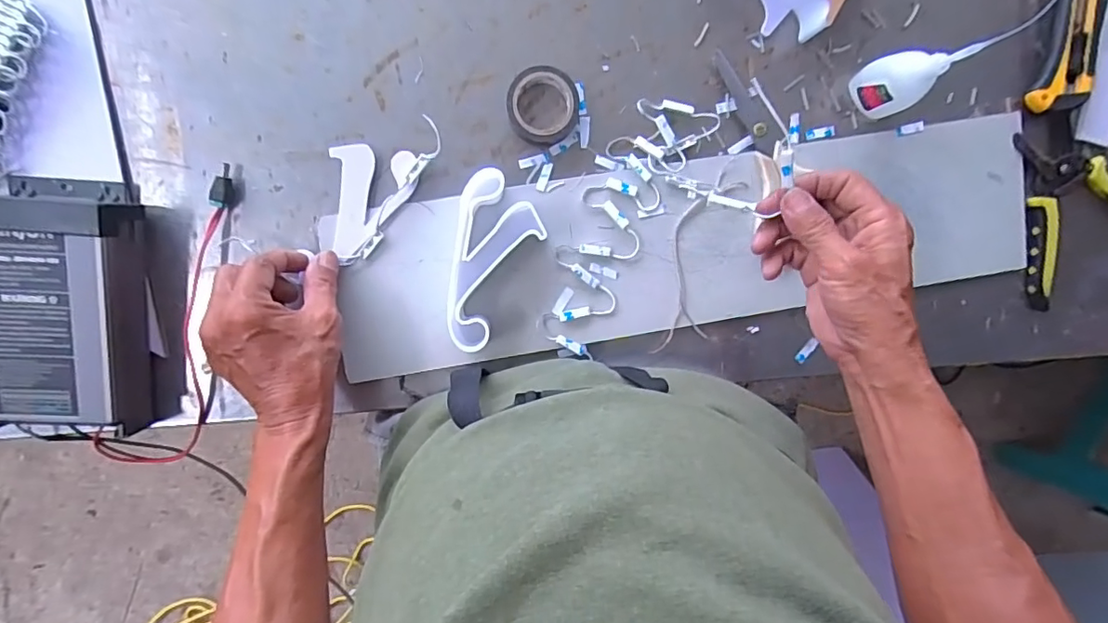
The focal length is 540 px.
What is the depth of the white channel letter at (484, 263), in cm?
43.1
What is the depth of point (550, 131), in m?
0.425
